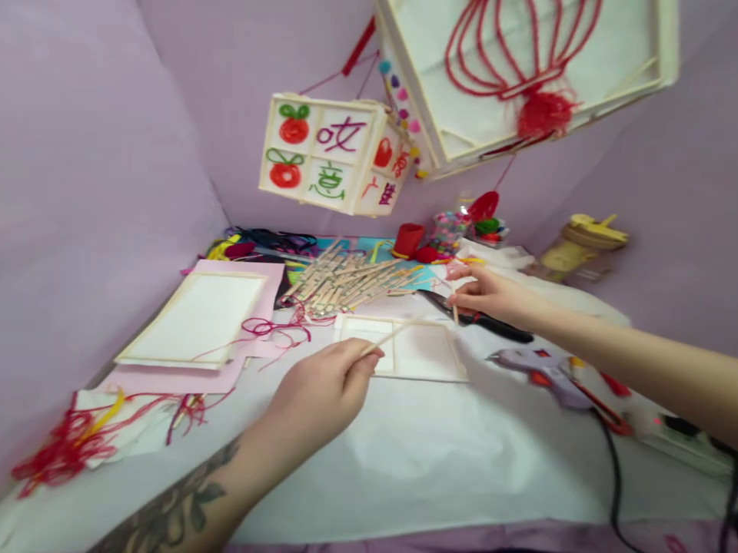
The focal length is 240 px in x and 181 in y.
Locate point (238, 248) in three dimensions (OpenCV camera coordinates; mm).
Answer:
(-278, -80, 505)

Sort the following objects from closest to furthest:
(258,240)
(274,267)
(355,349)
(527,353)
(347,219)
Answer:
1. (355,349)
2. (527,353)
3. (274,267)
4. (258,240)
5. (347,219)

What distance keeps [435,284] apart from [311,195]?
1.074 ft

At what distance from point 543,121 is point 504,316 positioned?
0.830ft

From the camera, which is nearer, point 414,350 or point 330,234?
point 414,350

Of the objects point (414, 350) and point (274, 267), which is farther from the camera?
point (274, 267)

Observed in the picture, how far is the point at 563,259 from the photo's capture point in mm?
475

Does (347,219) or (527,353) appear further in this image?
(347,219)

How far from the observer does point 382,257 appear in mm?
571

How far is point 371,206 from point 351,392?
307 mm

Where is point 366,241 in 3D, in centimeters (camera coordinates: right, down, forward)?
(-0.9, -12.3, 63.4)

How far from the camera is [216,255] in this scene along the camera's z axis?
0.492 meters

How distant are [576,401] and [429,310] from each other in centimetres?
24.0

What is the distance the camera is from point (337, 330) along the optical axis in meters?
0.387

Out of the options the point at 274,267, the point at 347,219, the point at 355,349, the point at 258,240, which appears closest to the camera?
the point at 355,349

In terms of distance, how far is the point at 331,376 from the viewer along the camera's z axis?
0.608 feet

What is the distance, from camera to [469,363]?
359 mm

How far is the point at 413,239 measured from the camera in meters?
0.545

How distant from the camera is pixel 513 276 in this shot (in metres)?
0.530

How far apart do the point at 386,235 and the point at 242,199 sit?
0.389 m

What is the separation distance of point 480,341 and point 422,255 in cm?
26.6

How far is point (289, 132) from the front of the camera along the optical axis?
301mm

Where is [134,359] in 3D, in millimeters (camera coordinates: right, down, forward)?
(-285, 134, 283)
